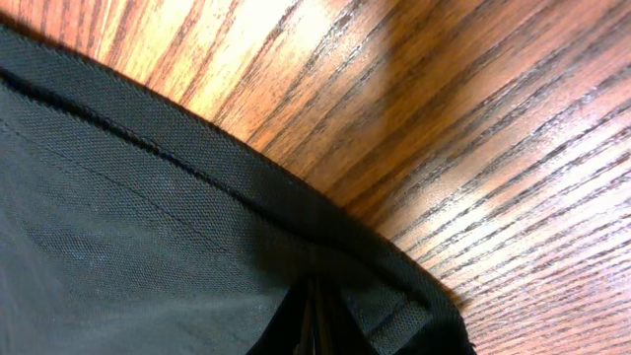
Question: Quick one: depth of the spot at pixel (183,81)?
1. 3.5 centimetres
2. 7.4 centimetres
3. 5.1 centimetres
4. 2.4 centimetres
Answer: 2. 7.4 centimetres

Question: The spot at pixel (22,243) is how far from the camera?
1. 12.6 centimetres
2. 29.5 centimetres
3. 19.2 centimetres
4. 45.1 centimetres
Answer: 1. 12.6 centimetres

Question: How far is the spot at pixel (392,175) from me, looking through this camera?
1. 13.3 centimetres
2. 7.4 centimetres
3. 24.2 centimetres
Answer: 2. 7.4 centimetres

Question: From this vantage point, how far off is the spot at pixel (89,210)?
1. 6.2 centimetres
2. 10.3 centimetres
3. 3.7 centimetres
Answer: 2. 10.3 centimetres

Question: Please compute the straight-line distance between the spot at pixel (392,175) and the spot at pixel (201,68).
1. 2.9 centimetres
2. 4.9 centimetres
Answer: 2. 4.9 centimetres

Question: Depth reading at the spot at pixel (201,68)?
1. 3.9 centimetres
2. 2.1 centimetres
3. 7.1 centimetres
4. 13.1 centimetres
Answer: 3. 7.1 centimetres

Question: What's the depth of the spot at pixel (494,193) in this frame?
1. 3.4 centimetres
2. 7.0 centimetres
Answer: 2. 7.0 centimetres

